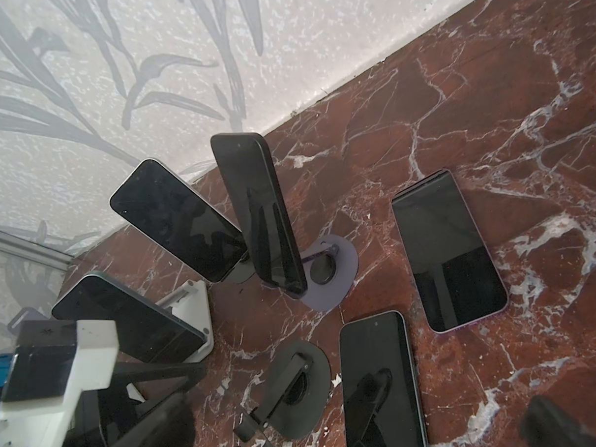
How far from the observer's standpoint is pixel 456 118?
0.35 m

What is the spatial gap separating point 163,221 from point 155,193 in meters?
0.03

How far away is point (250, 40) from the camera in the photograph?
51.6 cm

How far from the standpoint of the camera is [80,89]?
589mm

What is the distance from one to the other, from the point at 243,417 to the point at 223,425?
0.095ft

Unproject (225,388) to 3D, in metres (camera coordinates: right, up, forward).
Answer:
(-0.080, -0.179, 0.408)

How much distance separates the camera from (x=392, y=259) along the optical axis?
1.097 feet

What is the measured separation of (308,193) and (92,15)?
1.206 feet

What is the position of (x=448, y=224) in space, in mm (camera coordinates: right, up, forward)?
(146, -2, 301)

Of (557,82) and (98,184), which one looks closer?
(557,82)

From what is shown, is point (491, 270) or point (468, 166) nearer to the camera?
point (491, 270)

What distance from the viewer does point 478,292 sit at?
10.23 inches

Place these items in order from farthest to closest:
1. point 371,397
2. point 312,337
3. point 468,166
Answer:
point 312,337
point 468,166
point 371,397

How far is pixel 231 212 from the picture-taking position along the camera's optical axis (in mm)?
556

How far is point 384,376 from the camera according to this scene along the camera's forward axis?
11.12 inches

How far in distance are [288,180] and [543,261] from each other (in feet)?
1.13

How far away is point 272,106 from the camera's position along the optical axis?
602 mm

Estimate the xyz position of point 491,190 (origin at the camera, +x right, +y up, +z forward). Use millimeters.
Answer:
(189, 30, 294)

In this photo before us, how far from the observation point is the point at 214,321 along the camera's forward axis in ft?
1.54

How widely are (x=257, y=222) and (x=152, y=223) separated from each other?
0.16 meters

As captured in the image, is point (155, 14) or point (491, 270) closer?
point (491, 270)

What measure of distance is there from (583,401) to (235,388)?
33.8 cm

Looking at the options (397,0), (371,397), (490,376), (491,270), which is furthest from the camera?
(397,0)
